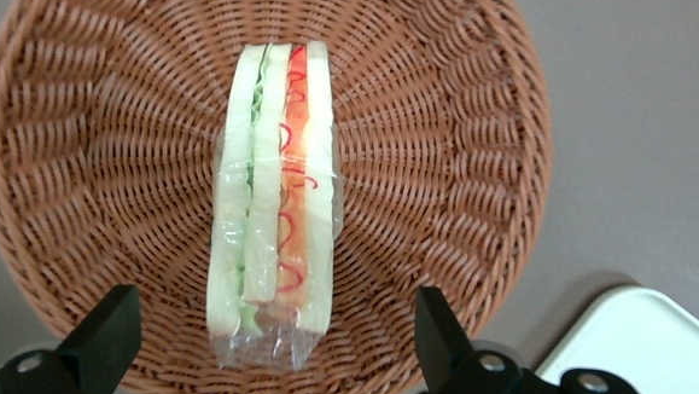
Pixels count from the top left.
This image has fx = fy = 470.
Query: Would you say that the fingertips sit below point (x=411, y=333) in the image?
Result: no
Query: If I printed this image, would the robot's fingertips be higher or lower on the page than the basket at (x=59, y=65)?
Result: lower
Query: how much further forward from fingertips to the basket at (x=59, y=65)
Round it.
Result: 10 cm
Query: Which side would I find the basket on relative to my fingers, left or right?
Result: left
